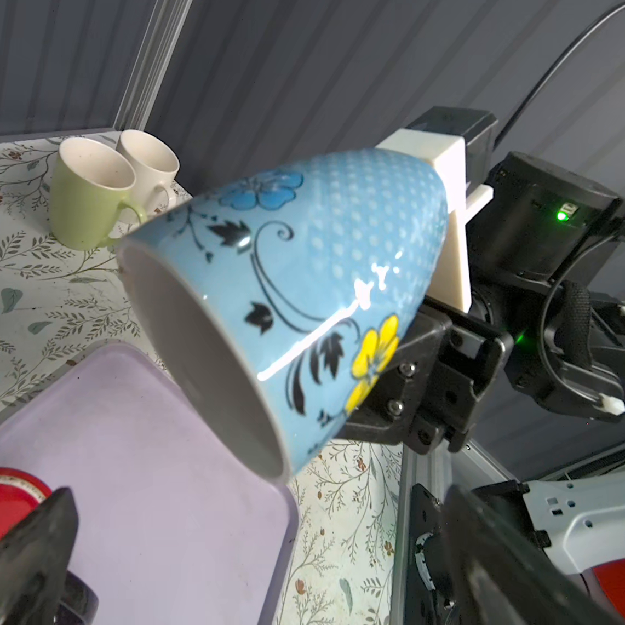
1. If the camera had to face the green mug squarely, which way would it rotate, left or right?
left
2. Which direction, left or right, in the camera's frame, would you tell someone to slide the gripper so it sits level with the green mug side to side?
left
